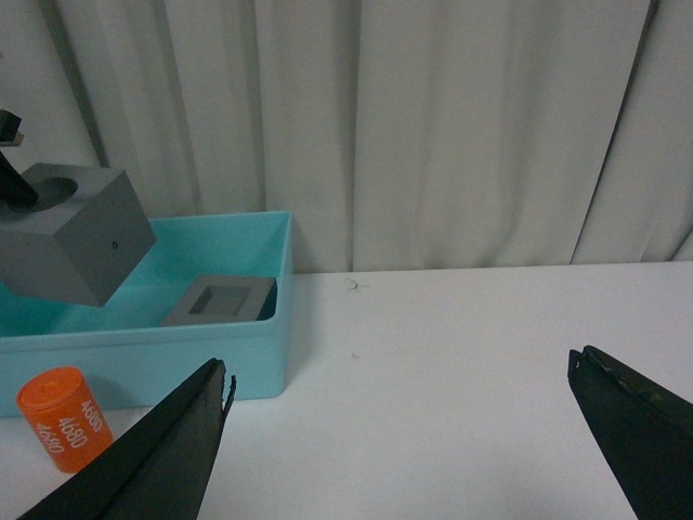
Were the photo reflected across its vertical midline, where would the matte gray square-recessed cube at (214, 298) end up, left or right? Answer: right
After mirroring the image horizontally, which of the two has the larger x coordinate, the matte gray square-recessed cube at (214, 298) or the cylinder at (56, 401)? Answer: the cylinder
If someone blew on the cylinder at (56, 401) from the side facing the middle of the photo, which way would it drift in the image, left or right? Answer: left
